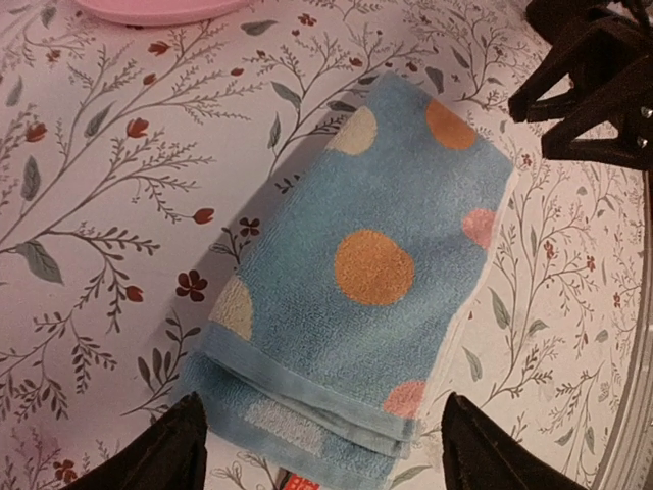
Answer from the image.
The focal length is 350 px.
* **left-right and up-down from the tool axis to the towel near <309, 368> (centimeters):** 0.7 left; 3.4 down
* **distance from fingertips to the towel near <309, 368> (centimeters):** 6.3
